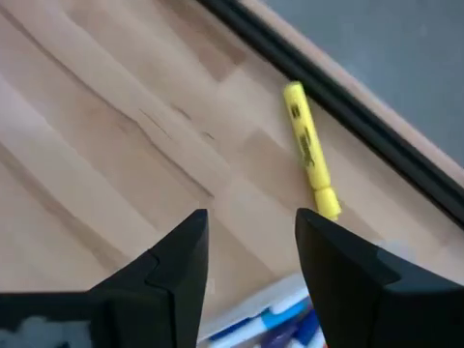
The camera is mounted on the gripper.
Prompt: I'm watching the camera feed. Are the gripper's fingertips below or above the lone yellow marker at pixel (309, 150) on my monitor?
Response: The gripper's fingertips appear below the lone yellow marker at pixel (309, 150) in the shot.

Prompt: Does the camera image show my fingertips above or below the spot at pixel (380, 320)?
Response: The fingertips appear above the spot at pixel (380, 320) in the camera image.

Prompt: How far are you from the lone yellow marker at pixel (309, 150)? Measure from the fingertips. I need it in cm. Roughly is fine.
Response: From the fingertips, the distance to the lone yellow marker at pixel (309, 150) comes to 18 centimeters.

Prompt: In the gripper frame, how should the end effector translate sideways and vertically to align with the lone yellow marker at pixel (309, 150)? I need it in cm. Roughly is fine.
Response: To center the lone yellow marker at pixel (309, 150) on the tool axis, the gripper moves 6 centimeters to the right and 2 centimeters down.

